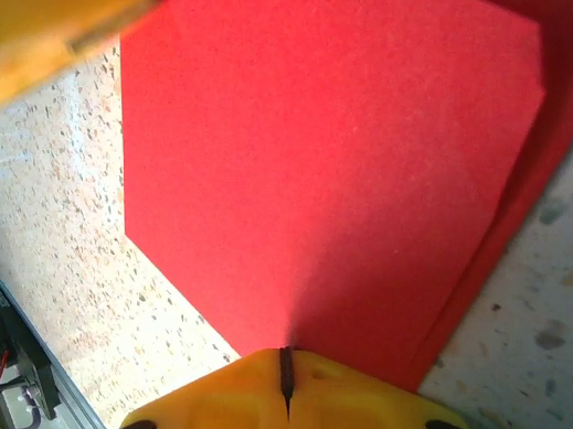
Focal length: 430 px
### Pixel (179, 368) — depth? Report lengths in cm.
14.2

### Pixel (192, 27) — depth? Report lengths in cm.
8.1

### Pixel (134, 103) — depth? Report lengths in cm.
10.7

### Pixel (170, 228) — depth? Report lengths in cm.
11.4

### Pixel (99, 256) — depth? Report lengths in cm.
16.4

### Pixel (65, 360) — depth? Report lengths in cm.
27.4

